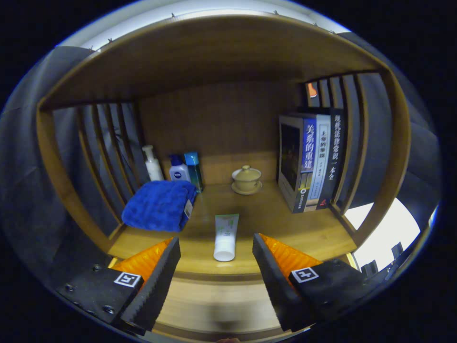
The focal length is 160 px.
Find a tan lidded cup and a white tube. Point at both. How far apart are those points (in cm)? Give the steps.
Tan lidded cup: at (246, 179), depth ≈ 42.2 cm
White tube: at (225, 237), depth ≈ 27.6 cm
Offset in the image plane ≈ 14.0 cm
Depth offset = 42.2 - 27.6 = 14.6 cm
Distance = √(offset in the image plane² + depth offset²) = √(14.0² + 14.6²) = 20.2 cm
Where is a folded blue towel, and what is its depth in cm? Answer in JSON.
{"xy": [160, 206], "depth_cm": 35.3}
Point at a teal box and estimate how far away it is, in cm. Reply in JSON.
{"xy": [194, 170], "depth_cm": 47.1}
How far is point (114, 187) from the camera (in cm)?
34.2
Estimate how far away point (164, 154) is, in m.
0.519
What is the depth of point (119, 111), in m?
0.354
